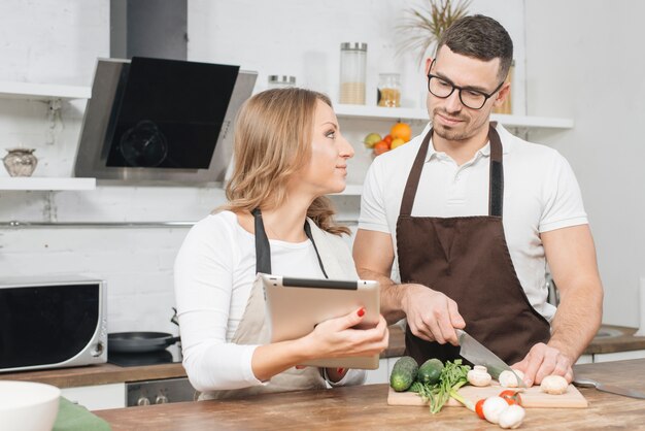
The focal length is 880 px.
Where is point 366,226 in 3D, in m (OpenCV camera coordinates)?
(0.13, 0.03, 2.68)

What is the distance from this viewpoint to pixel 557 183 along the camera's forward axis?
8.10 feet

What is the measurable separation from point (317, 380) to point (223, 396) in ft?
0.79

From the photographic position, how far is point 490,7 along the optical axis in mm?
4469

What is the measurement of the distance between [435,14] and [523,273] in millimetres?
1949

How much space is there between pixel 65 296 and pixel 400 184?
1.24 metres

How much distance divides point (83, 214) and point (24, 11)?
820 millimetres

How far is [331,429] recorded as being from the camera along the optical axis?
5.31ft

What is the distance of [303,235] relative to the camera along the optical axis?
222 centimetres

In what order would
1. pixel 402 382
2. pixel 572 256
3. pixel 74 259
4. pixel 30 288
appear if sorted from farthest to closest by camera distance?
pixel 74 259, pixel 30 288, pixel 572 256, pixel 402 382

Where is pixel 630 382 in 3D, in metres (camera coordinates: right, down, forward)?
(0.73, 0.39, 2.07)

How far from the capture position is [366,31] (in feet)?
13.6

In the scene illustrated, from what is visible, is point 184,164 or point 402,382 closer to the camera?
point 402,382

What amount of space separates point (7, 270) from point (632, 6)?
2.91 metres

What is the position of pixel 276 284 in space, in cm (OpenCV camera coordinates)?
(-9, 13, 164)

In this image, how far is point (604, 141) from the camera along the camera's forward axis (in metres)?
4.12

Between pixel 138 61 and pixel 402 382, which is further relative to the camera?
pixel 138 61

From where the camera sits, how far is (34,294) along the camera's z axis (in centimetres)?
296

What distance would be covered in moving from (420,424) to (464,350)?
0.48 m

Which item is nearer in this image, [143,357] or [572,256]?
[572,256]

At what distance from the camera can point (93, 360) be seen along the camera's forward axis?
3031 millimetres

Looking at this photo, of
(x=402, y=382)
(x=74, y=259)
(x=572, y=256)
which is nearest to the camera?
(x=402, y=382)

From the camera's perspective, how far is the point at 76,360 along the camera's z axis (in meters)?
3.00
